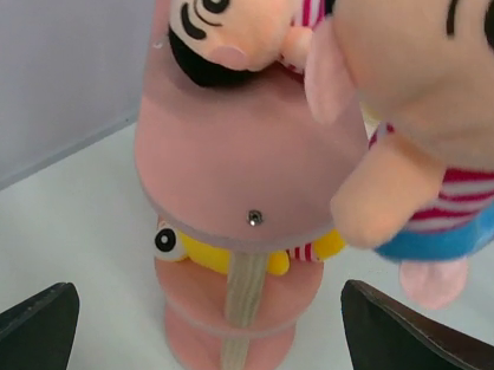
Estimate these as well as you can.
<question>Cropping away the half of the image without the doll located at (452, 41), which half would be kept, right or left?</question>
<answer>Right.</answer>
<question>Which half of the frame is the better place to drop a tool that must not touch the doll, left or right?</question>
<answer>Left.</answer>
